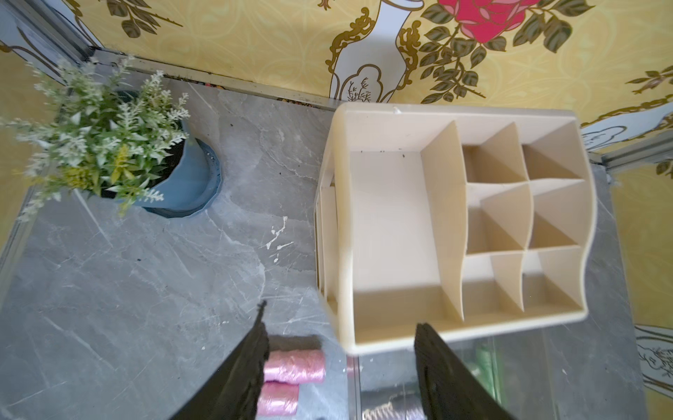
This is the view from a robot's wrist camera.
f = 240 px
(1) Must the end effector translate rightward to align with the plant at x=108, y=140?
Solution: no
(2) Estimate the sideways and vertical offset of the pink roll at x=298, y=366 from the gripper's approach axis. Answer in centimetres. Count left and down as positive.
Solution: (5.9, 26.5)
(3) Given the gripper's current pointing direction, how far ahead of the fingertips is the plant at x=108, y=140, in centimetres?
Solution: 15.8
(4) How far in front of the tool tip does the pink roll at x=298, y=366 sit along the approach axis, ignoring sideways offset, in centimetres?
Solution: 14.3
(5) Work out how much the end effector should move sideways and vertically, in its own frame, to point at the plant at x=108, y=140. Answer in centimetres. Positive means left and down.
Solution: (21.4, -3.8)
